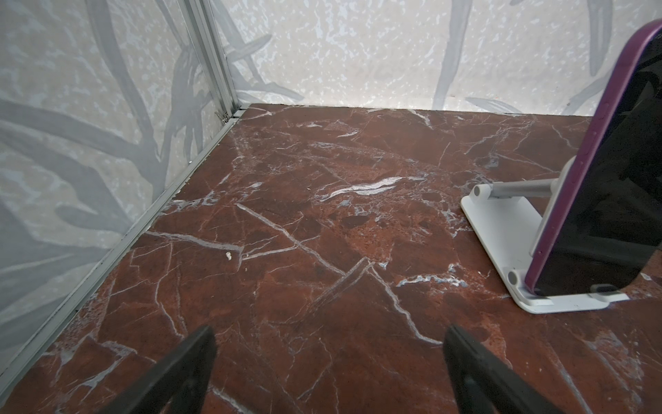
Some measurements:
The lateral move that lines the hand up with the purple phone is 16 cm right.
Measured at the fingertips, my distance to the white phone stand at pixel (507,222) is 20 cm.
For the fingertips to be even with the purple phone, the arm must advance 5 cm.
